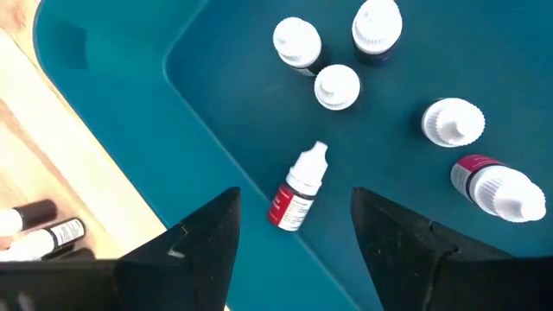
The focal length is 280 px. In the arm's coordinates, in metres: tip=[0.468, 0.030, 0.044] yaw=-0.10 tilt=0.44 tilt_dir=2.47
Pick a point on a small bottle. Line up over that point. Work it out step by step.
Small bottle: pixel (295, 197)
Going straight down, the gripper lands at: (319, 185)
Error right in the image ≈ -0.011 m
Error up in the image ≈ -0.006 m
Image right, in the arm's axes = (cos(yaw), sin(yaw)) = (cos(-0.10), sin(-0.10)) = (0.995, -0.100)
Image up, in the arm's axes = (-sin(yaw), cos(yaw)) = (0.100, 0.995)
Move = error right × image right + error up × image up = -0.011 × (0.995, -0.100) + (-0.006) × (0.100, 0.995) = (-0.012, -0.005) m
New position = tip + move = (0.468, 0.030) + (-0.012, -0.005) = (0.456, 0.025) m
Distance to move = √((-0.012)² + (-0.005)²) = 0.013 m
Already lined up (within 0.02 m)? 0.013 < 0.02, so yes
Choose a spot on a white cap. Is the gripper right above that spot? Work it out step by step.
White cap: pixel (454, 121)
Going straight down, the gripper lands at: (319, 185)
Error right in the image ≈ 0.051 m
Error up in the image ≈ 0.031 m
Image right, in the arm's axes = (cos(yaw), sin(yaw)) = (cos(-0.10), sin(-0.10)) = (0.995, -0.100)
Image up, in the arm's axes = (-sin(yaw), cos(yaw)) = (0.100, 0.995)
Move = error right × image right + error up × image up = 0.051 × (0.995, -0.100) + 0.031 × (0.100, 0.995) = (0.054, 0.026) m
New position = tip + move = (0.468, 0.030) + (0.054, 0.026) = (0.522, 0.056) m
Distance to move = √(0.054² + 0.026²) = 0.060 m
Lined up (within 0.02 m)? 0.060 ≥ 0.02, so no
